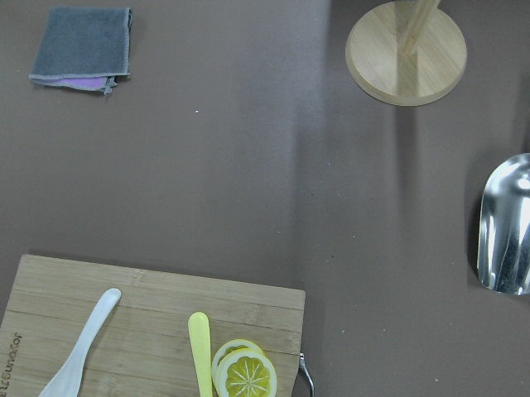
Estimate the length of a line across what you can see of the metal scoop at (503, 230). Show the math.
Physical span ≈ 13.7 cm
Opposite edges: (503, 162), (503, 292)
Span in the image = 292 − 162 = 130 px
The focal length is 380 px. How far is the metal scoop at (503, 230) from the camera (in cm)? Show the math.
Depth = focal length × physical span / span in the image = 380 × 13.7 / 130 = 40.0 cm
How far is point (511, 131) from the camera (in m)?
0.456
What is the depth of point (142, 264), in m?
0.445
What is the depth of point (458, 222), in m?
0.432
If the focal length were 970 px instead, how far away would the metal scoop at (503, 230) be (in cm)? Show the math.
Depth = focal length × physical span / span in the image = 970 × 13.7 / 130 = 102.2 cm
